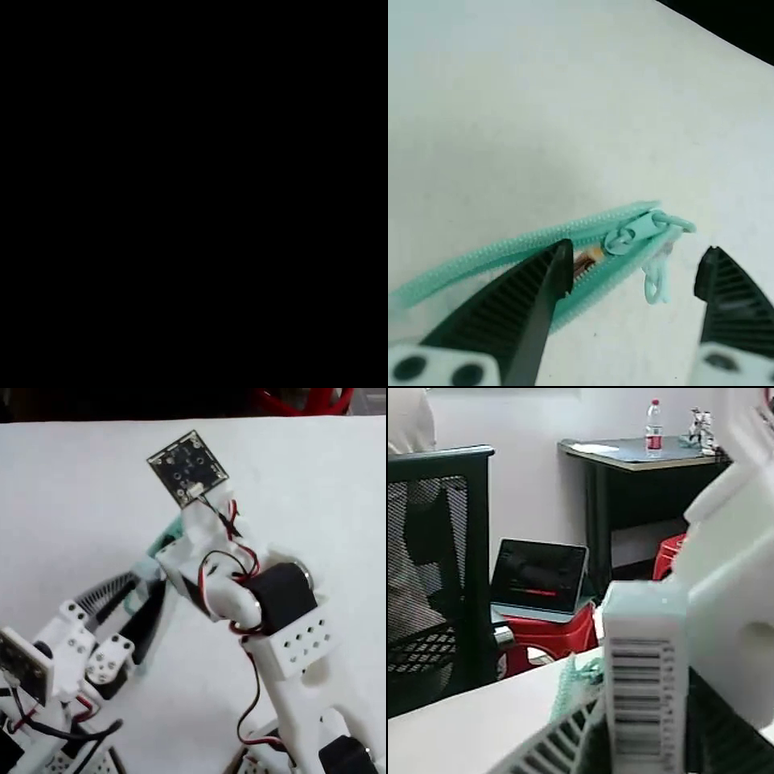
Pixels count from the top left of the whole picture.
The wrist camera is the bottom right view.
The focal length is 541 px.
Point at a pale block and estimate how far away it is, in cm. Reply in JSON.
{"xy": [643, 713], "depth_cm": 10.8}
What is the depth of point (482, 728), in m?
0.50
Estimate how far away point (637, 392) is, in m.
2.73
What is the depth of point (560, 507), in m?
2.64
